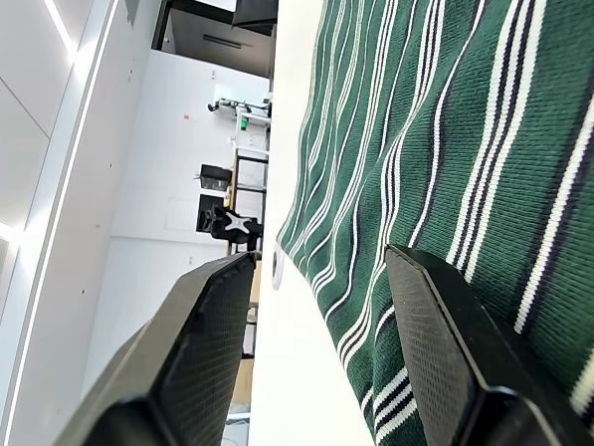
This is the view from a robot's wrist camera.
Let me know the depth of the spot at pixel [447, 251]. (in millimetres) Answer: 95
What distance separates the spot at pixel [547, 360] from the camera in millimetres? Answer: 62
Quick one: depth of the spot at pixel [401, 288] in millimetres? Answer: 81
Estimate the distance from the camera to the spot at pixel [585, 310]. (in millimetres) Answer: 58
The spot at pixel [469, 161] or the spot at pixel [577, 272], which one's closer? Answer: spot at pixel [577, 272]
